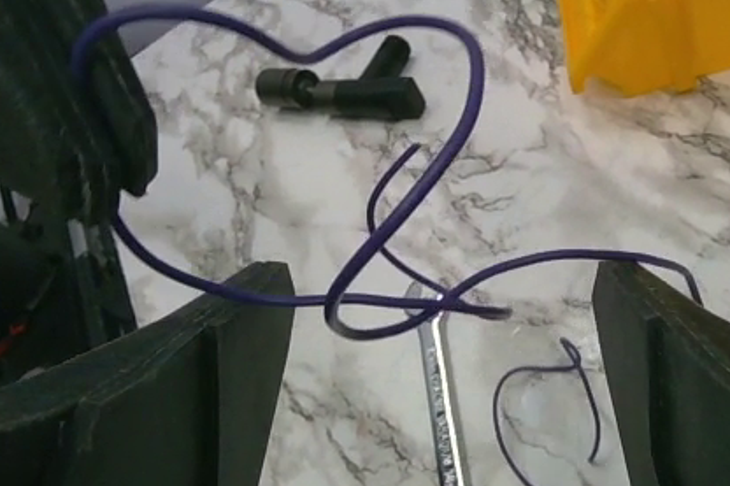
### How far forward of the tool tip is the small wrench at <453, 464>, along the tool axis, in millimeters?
15

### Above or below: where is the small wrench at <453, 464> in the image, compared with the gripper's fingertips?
below

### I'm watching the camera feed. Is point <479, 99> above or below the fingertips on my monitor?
above

